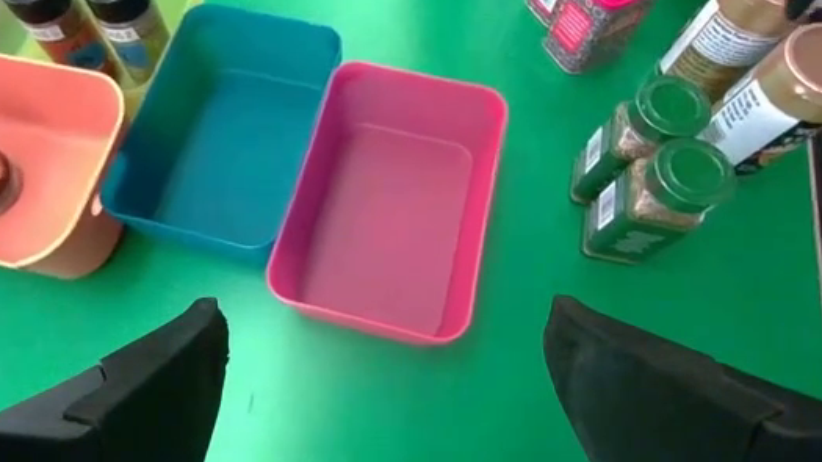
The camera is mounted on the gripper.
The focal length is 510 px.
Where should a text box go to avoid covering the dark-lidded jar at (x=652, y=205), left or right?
left
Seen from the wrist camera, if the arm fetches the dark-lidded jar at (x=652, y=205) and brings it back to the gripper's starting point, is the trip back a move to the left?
yes
